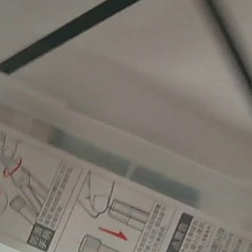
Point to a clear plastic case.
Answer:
[103,222]

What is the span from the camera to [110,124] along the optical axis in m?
0.114

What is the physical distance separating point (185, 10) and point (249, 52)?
0.018 meters

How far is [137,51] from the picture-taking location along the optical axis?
0.105m

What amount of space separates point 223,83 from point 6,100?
54 mm

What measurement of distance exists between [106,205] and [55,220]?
0.042 feet

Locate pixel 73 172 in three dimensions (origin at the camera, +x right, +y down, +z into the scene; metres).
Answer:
(-0.012, 0.011, 0.105)

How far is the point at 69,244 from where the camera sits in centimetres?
10.6

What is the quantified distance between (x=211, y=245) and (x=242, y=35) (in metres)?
0.049

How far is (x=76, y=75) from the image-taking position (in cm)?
11.2

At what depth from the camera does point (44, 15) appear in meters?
0.109

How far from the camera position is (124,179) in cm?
10.4

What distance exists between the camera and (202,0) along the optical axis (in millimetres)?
97

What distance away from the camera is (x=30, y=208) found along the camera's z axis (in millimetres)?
107

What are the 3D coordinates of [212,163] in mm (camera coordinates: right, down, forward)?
(22, 9, 110)
